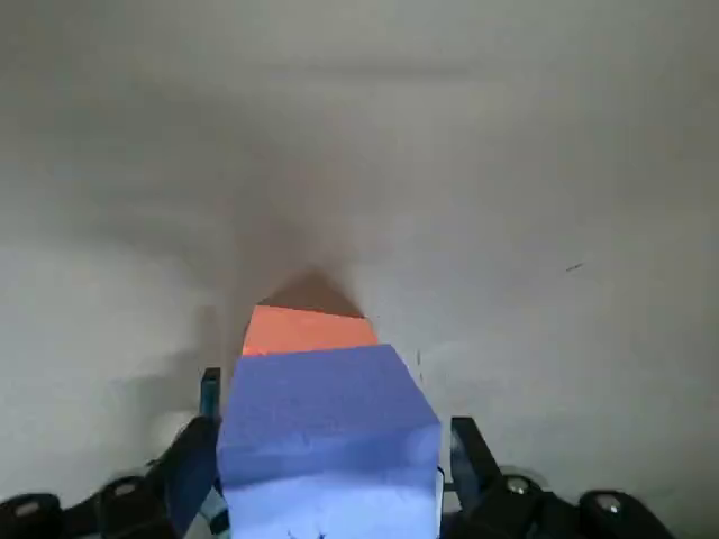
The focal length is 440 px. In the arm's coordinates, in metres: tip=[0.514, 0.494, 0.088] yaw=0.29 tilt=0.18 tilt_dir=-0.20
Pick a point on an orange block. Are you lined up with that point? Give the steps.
Orange block: at (307, 330)
Going straight down, the gripper lands at: (337, 423)
Offset right in the picture ≈ -0.009 m
Offset up in the picture ≈ 0.018 m
Picture right, in the arm's axes = (cos(yaw), sin(yaw)) = (cos(0.29), sin(0.29)) = (0.958, 0.286)
Picture up, in the arm's axes = (-sin(yaw), cos(yaw)) = (-0.286, 0.958)
Move = offset right × picture right + offset up × picture up = -0.009 × (0.958, 0.286) + 0.018 × (-0.286, 0.958) = (-0.014, 0.015) m
Target = tip + move = (0.514, 0.494) + (-0.014, 0.015) = (0.500, 0.509) m
Distance to move = √((-0.014)² + 0.015²) = 0.021 m
Lined up (within 0.02 m)? 0.021 ≥ 0.02, so no
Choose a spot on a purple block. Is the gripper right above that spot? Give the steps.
Purple block: at (325, 421)
Going straight down, the gripper lands at: (337, 423)
Offset right in the picture ≈ -0.006 m
Offset up in the picture ≈ 0.022 m
Picture right, in the arm's axes = (cos(yaw), sin(yaw)) = (cos(0.29), sin(0.29)) = (0.958, 0.286)
Picture up, in the arm's axes = (-sin(yaw), cos(yaw)) = (-0.286, 0.958)
Move = offset right × picture right + offset up × picture up = -0.006 × (0.958, 0.286) + 0.022 × (-0.286, 0.958) = (-0.012, 0.019) m
Target = tip + move = (0.514, 0.494) + (-0.012, 0.019) = (0.502, 0.513) m
Distance to move = √((-0.012)² + 0.019²) = 0.022 m
Lined up (within 0.02 m)? 0.022 ≥ 0.02, so no
